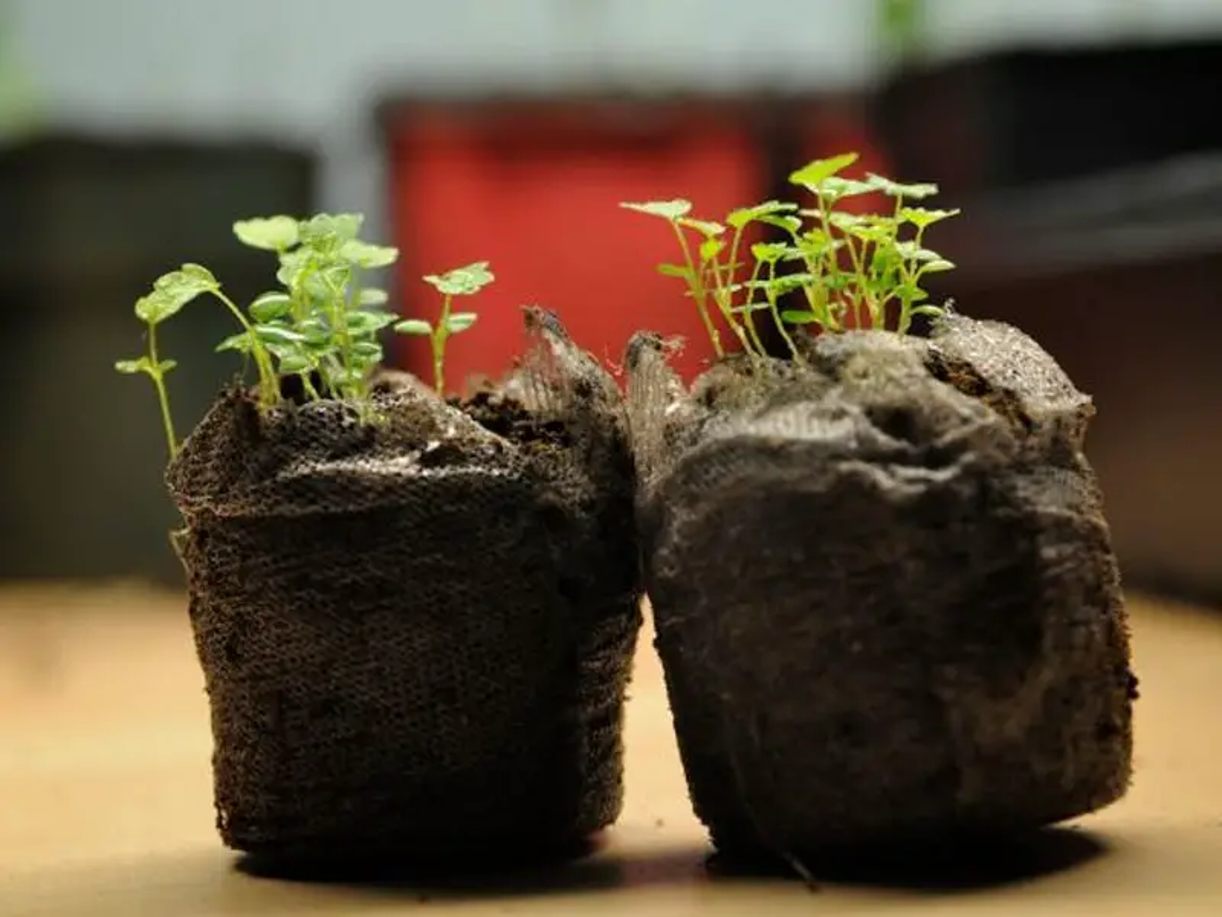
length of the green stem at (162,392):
1.3cm.
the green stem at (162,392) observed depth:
23.8cm.
